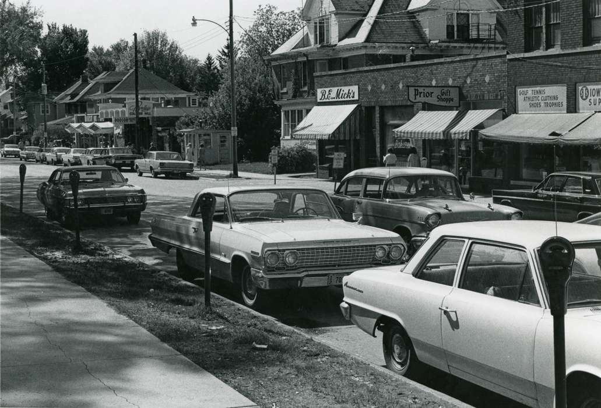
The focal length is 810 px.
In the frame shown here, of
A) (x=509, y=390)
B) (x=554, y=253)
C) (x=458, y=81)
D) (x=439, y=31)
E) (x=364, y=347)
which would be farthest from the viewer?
(x=439, y=31)

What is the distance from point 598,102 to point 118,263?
1774 cm

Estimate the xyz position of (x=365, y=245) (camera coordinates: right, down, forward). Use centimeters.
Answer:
(76, 48, 941)

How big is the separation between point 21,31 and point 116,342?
5745 centimetres

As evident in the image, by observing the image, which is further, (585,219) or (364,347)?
(585,219)

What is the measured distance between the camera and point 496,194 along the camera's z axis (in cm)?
1750

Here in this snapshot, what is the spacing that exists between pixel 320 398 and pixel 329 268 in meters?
3.25

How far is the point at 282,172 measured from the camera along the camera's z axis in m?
46.2

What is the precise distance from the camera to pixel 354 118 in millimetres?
38938

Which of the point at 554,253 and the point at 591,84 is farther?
the point at 591,84

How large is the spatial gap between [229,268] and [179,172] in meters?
32.8

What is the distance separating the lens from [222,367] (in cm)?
691

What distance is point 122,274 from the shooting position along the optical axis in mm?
11820

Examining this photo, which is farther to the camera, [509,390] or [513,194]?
[513,194]

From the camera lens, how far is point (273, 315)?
379 inches

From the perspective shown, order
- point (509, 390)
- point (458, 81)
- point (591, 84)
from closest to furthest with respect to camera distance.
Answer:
1. point (509, 390)
2. point (591, 84)
3. point (458, 81)

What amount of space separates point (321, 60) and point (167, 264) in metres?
37.8

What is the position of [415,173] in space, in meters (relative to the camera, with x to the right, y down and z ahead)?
(1.94, -0.51, 13.62)

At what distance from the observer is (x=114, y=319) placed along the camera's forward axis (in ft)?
28.3

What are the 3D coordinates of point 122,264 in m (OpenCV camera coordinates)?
(-2.84, 0.96, 12.91)

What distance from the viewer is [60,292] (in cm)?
1015

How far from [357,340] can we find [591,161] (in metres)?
19.8

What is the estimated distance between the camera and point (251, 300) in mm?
9633
